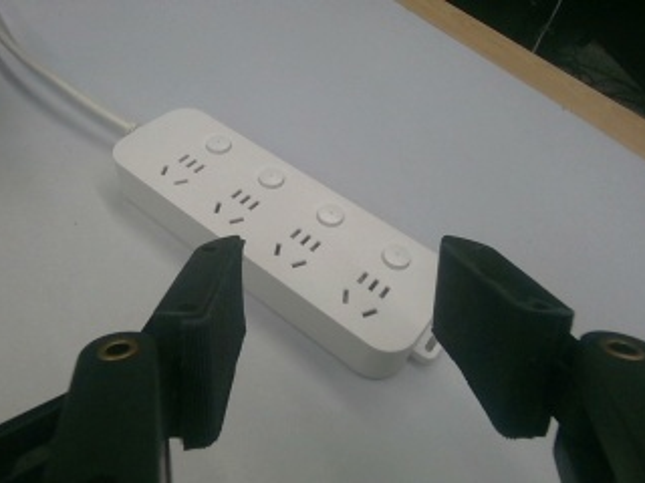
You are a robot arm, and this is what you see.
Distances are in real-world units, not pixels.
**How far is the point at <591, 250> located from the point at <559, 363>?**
about 26 cm

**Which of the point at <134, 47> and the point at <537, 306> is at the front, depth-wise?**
the point at <537, 306>

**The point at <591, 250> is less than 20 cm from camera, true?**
no

